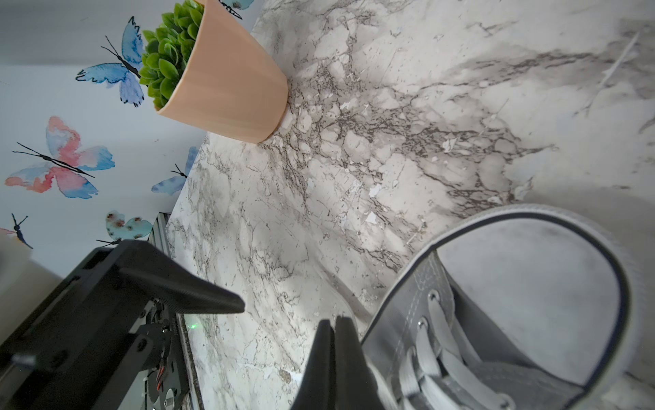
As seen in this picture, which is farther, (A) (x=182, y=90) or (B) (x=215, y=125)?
(B) (x=215, y=125)

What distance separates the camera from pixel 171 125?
0.512 meters

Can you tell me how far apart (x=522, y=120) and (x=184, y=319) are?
0.496m

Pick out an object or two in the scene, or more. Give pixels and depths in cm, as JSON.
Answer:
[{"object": "white toe cap", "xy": [532, 283], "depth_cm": 9.7}]

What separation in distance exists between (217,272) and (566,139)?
1.298ft

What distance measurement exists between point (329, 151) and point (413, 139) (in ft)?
0.301

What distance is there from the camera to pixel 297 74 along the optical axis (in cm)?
32.0

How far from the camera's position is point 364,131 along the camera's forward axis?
226 mm

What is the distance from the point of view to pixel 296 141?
29.1cm

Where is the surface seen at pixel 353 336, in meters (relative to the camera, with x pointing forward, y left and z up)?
(0.082, -0.009, -0.044)

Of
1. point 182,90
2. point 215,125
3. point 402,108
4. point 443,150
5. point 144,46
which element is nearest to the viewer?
point 443,150

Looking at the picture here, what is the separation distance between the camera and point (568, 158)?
0.427 feet

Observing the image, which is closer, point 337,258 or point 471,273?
point 471,273

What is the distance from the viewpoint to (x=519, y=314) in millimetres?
98

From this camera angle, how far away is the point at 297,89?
312mm

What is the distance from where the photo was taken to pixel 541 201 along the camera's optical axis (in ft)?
0.440

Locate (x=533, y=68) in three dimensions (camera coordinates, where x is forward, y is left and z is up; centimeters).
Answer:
(14.9, -13.4, 8.2)

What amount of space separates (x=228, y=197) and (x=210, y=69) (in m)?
0.190
